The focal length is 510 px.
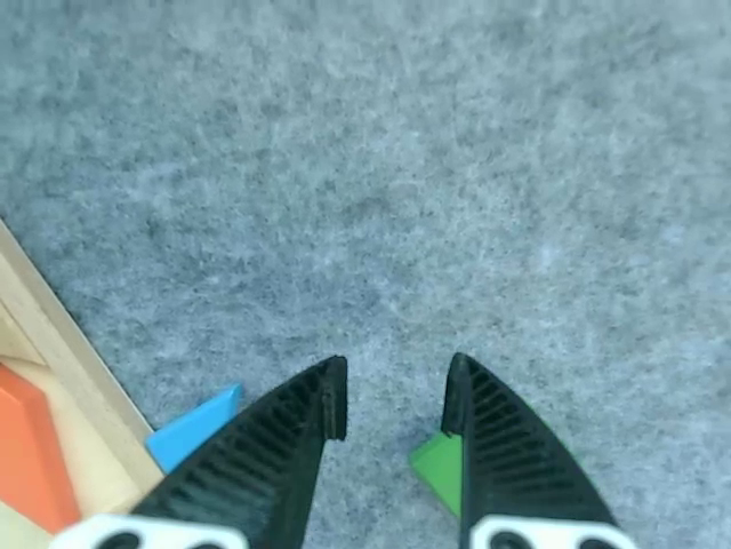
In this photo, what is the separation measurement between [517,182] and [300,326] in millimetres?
73

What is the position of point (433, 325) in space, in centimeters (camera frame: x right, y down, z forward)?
(1.6, 1.4, 14.7)

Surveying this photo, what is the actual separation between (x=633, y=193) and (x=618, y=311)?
32 millimetres

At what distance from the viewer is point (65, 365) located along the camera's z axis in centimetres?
15.3

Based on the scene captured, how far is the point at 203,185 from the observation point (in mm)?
148

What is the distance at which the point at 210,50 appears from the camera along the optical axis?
0.142 meters

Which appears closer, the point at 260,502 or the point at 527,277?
the point at 260,502

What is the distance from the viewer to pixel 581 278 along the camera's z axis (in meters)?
0.140

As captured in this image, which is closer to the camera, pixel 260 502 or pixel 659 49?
pixel 260 502

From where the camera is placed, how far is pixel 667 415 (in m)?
0.144

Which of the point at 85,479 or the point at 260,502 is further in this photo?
the point at 85,479

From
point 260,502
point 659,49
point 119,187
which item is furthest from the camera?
point 119,187

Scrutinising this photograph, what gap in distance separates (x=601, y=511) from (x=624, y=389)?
7.3 cm

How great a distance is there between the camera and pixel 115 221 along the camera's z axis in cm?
15.3

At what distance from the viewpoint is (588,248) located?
139 millimetres

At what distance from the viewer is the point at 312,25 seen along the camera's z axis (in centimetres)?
13.8

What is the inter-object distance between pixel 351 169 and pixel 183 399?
0.287 feet

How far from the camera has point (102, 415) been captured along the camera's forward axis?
0.507 feet

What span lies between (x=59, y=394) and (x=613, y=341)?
0.166 m

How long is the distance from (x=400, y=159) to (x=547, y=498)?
0.298 ft

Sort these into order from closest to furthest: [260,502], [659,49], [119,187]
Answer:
[260,502] → [659,49] → [119,187]

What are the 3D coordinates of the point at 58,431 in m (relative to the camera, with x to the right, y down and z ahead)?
(-0.101, 0.049, 0.163)

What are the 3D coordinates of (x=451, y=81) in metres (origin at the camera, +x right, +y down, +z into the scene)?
(0.019, -0.051, 0.136)
